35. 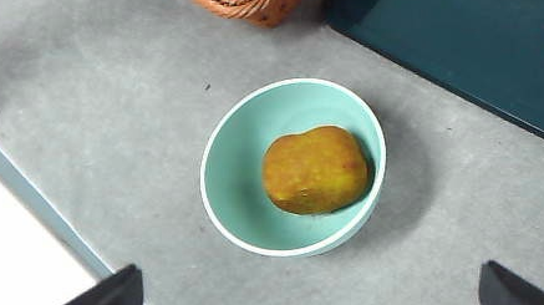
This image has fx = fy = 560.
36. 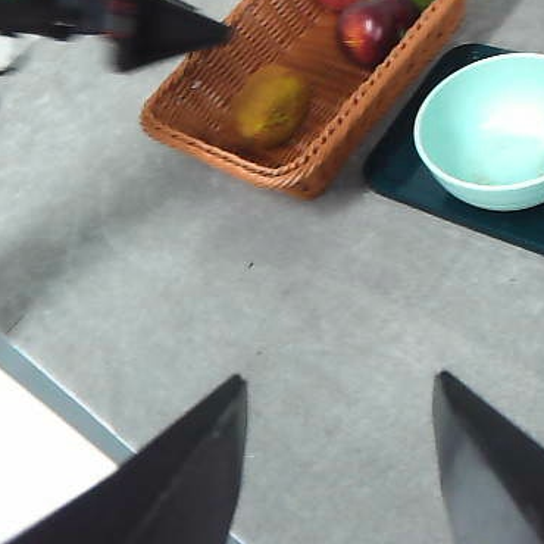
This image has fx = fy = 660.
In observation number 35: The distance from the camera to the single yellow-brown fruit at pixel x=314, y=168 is 34.9 cm.
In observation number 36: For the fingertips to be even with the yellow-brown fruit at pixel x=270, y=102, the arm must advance 42.5 cm.
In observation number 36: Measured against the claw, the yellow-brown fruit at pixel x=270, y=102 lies left.
